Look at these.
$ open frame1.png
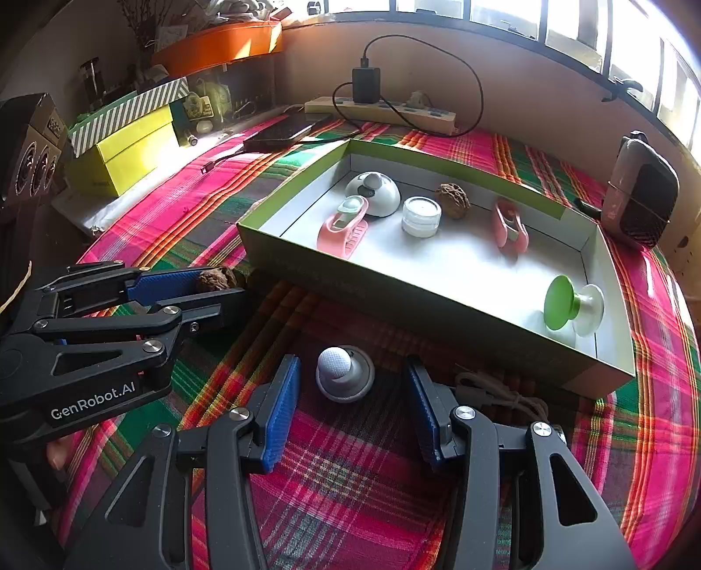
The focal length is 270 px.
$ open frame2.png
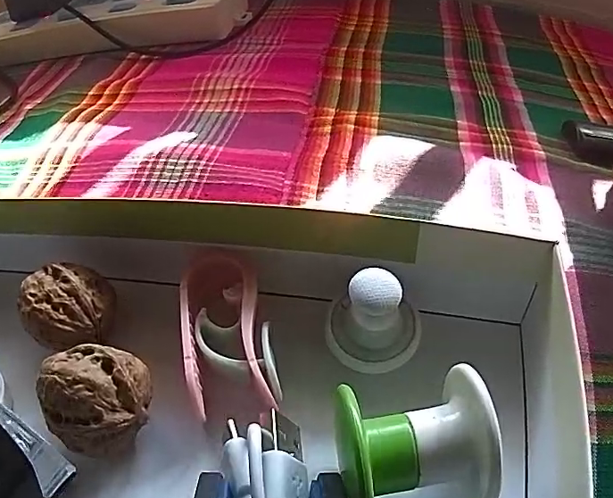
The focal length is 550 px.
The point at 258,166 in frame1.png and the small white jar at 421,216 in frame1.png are 19.8 cm apart.
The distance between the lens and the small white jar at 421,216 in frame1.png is 16.9 cm.
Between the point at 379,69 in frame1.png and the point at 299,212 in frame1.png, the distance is 35.7 cm.
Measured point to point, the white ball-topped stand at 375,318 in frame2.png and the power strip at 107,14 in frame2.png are 29.8 cm apart.
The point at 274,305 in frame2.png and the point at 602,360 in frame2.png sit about 10.4 cm from each other.
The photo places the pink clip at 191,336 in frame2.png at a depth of 13.7 cm.
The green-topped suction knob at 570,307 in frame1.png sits 11.1 cm from the camera.
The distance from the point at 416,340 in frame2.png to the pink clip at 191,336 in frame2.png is 5.9 cm.
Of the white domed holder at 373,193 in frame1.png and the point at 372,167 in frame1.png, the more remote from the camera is the point at 372,167 in frame1.png.
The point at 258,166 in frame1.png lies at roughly 26.5 cm from the camera.
